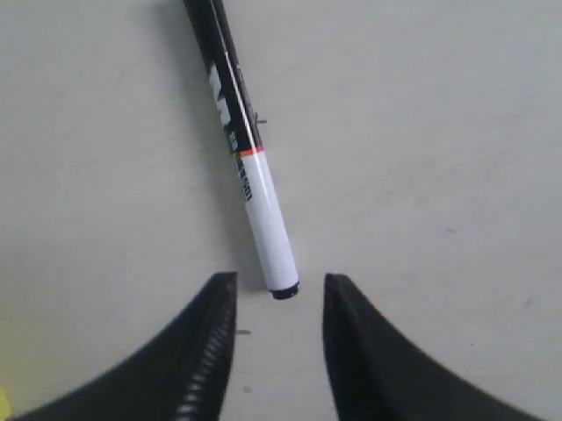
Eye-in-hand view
**Question:** How far is the marker at pixel (248, 161) from me, looking through this camera?
[A] 19 cm
[B] 9 cm
**Answer:** A

**Question:** Looking at this photo, what's the depth of pixel (483, 303)?
[A] 21 cm
[B] 15 cm
[C] 30 cm
[D] 10 cm
**Answer:** A

**Question:** What distance separates pixel (483, 303) from the marker at pixel (248, 161)?
[A] 57 cm
[B] 27 cm
[C] 13 cm
**Answer:** C

**Question:** Need depth of pixel (119, 98) from the camera.
[A] 20 cm
[B] 38 cm
**Answer:** A

